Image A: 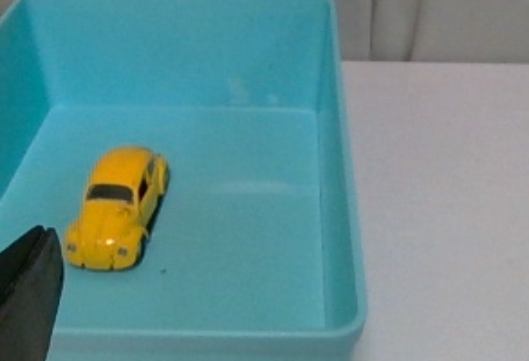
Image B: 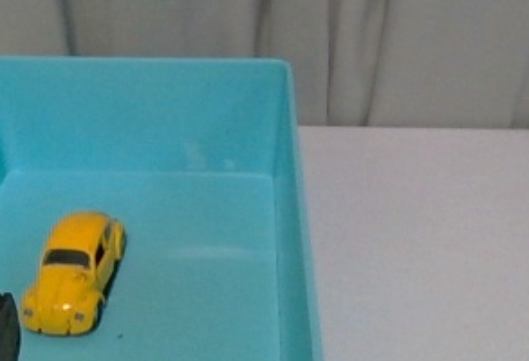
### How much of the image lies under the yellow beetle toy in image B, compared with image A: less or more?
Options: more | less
less

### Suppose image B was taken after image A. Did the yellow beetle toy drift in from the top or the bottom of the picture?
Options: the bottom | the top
the top

